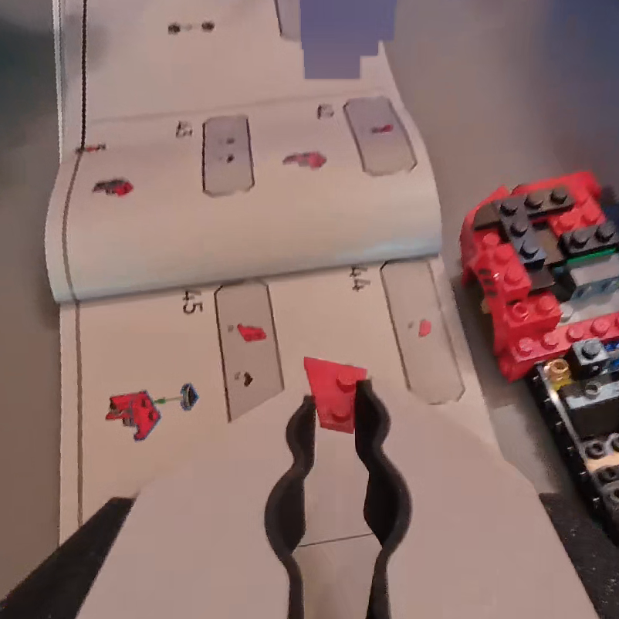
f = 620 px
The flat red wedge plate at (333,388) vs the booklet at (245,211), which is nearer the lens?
the flat red wedge plate
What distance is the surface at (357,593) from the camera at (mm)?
roughly 153 millimeters
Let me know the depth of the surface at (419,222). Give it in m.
roughly 0.211 meters
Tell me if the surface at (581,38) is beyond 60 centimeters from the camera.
no
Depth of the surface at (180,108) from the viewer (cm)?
roughly 26.3 centimeters
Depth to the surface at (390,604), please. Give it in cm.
roughly 7.0 centimeters
